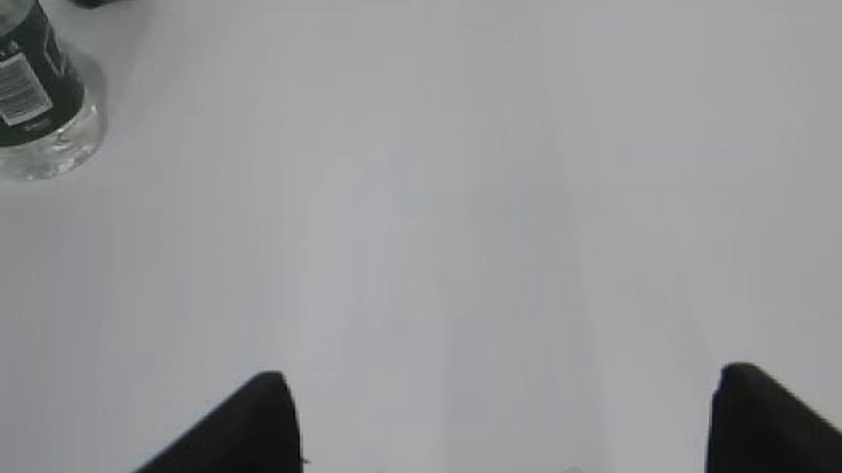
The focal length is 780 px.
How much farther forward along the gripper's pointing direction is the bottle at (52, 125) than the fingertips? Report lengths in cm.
24.6 cm from the fingertips.
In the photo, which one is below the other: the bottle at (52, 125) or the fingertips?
The fingertips appear below the bottle at (52, 125) in the photo.
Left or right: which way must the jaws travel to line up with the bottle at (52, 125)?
Hmm, left.
